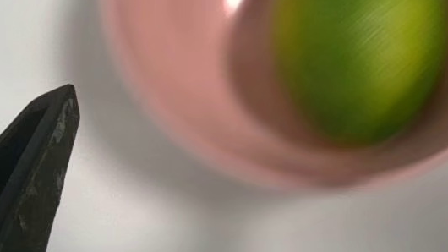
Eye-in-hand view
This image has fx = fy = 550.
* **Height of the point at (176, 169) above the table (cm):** 0.0
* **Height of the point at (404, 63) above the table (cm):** 5.4
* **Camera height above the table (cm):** 24.7
